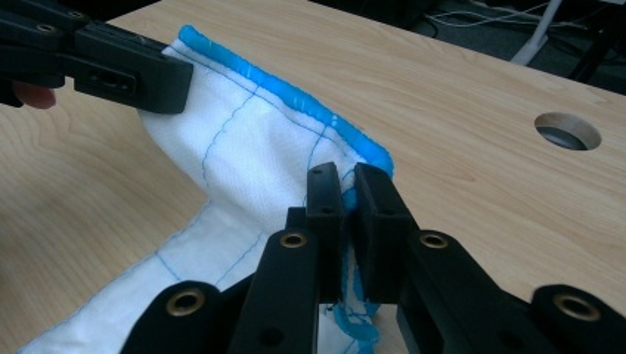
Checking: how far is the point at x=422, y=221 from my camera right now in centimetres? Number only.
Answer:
22.0
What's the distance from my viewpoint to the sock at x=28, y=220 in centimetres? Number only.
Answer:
not in view
